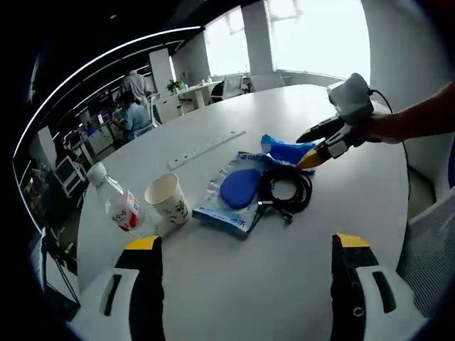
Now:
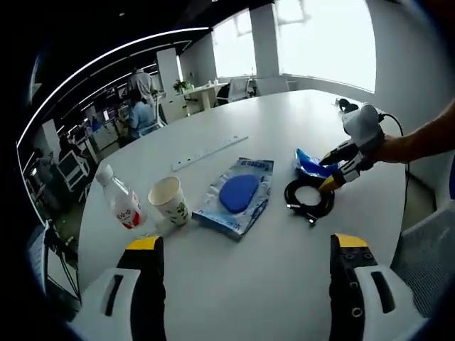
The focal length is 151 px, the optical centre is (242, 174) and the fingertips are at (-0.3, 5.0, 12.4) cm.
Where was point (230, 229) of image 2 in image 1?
[234, 227]
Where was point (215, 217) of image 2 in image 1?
[217, 214]
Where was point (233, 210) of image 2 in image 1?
[236, 206]
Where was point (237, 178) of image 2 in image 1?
[237, 173]
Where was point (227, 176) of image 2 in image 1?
[227, 171]
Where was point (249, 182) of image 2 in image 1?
[251, 177]
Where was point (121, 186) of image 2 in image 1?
[115, 185]
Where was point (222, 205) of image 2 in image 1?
[224, 201]
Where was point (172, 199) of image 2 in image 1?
[170, 198]
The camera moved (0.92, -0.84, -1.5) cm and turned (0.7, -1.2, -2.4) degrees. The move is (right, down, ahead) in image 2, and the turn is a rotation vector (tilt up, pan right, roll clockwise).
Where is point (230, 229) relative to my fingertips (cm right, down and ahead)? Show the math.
In image 1: (234, 227)
Lens distortion: small
Corrected for the turn = (234, 227) rotated by (-0.7, 1.2, 2.4) degrees = (235, 229)
Shift in x = 235 − 230 = 5 px, too small to triangulate
Estimated depth ≈ 24.3 cm
Right of the camera ≈ -2.1 cm
Down from the camera ≈ 9.3 cm
Offset = (right, down, depth) − fingertips = (-2.1, 9.3, 24.3) − (-0.3, 5.0, 12.4) = (-1.8, 4.3, 11.9) cm
Between the fingers? no
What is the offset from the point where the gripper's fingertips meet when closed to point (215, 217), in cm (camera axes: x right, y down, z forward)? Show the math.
In image 1: (217, 214)
Lens distortion: small
Corrected for the turn = (217, 214) rotated by (-0.7, 1.2, 2.4) degrees = (218, 215)
Shift in x = 218 − 215 = 3 px, too small to triangulate
Estimated depth ≈ 27.7 cm
Right of the camera ≈ -5.2 cm
Down from the camera ≈ 8.2 cm
Offset = (right, down, depth) − fingertips = (-5.2, 8.2, 27.7) − (-0.3, 5.0, 12.4) = (-4.9, 3.2, 15.3) cm
Between the fingers? no
